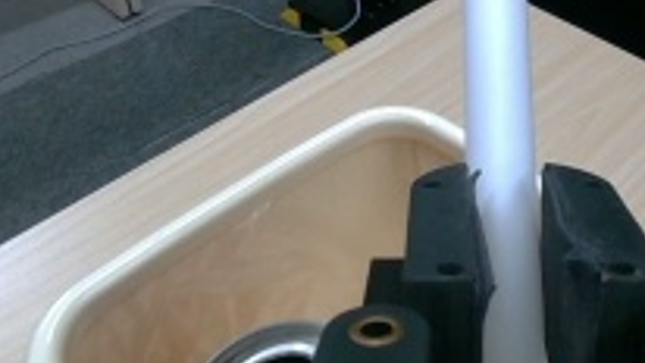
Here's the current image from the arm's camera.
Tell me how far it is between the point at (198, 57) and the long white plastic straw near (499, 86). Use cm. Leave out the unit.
152.5

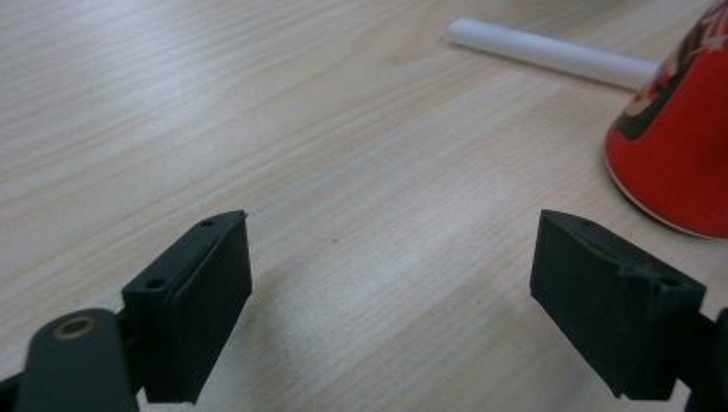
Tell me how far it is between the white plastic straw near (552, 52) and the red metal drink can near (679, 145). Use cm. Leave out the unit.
7.1

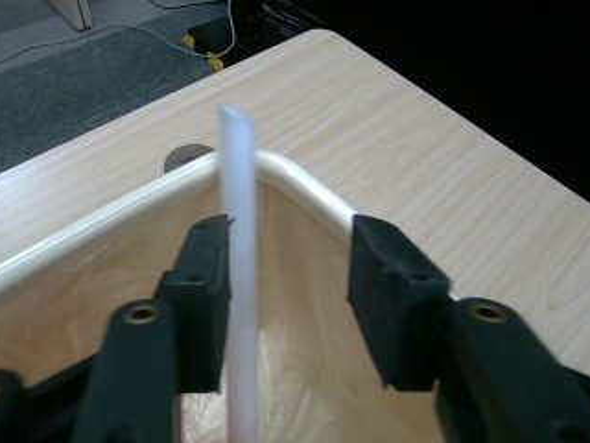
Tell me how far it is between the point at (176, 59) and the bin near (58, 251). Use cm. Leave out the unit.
140.5

